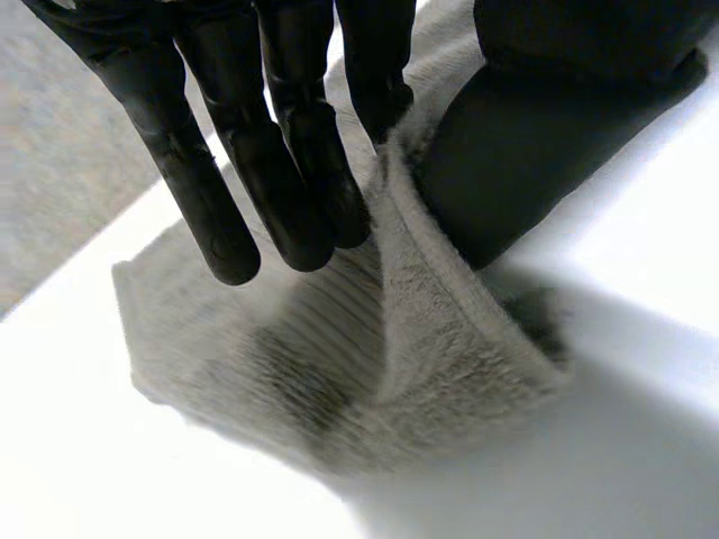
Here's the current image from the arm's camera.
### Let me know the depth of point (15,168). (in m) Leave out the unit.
0.582

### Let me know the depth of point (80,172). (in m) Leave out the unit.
0.619

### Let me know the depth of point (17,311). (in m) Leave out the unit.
0.580

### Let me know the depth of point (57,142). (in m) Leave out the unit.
0.596

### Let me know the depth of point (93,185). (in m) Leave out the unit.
0.631

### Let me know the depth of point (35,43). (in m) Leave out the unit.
0.556

